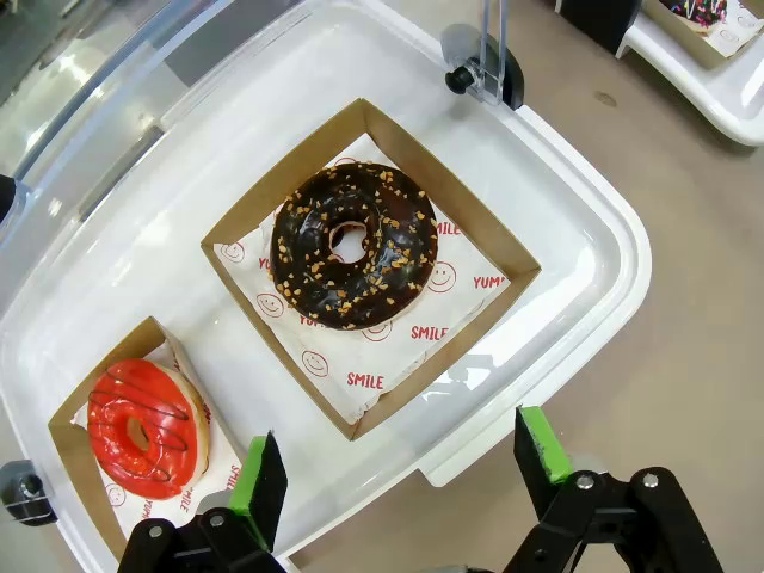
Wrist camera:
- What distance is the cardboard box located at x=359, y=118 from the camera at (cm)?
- The z-distance from the camera to the cardboard box located at x=359, y=118 is 24.4 cm.
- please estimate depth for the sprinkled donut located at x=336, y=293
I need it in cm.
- Measured from the camera, the sprinkled donut located at x=336, y=293 is 21.3 cm away.
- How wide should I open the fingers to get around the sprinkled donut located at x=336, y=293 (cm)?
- The real width of the sprinkled donut located at x=336, y=293 is roughly 8.8 cm.
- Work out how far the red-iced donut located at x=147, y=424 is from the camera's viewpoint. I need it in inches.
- The distance from the camera to the red-iced donut located at x=147, y=424 is 8.6 in.
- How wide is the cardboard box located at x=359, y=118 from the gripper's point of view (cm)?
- Width-wise, the cardboard box located at x=359, y=118 comes in at 13.3 cm.
